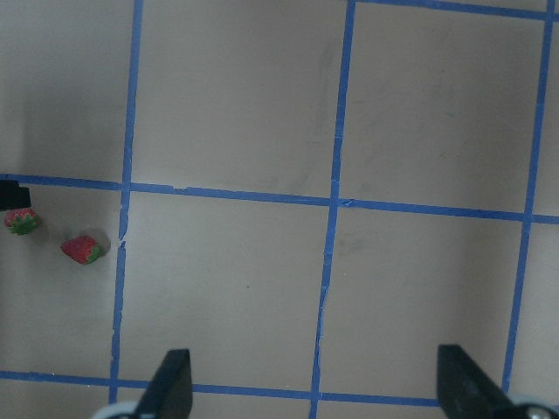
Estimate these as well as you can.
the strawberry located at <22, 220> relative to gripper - left by 299 millimetres, up by 17 millimetres, forward by 284 millimetres
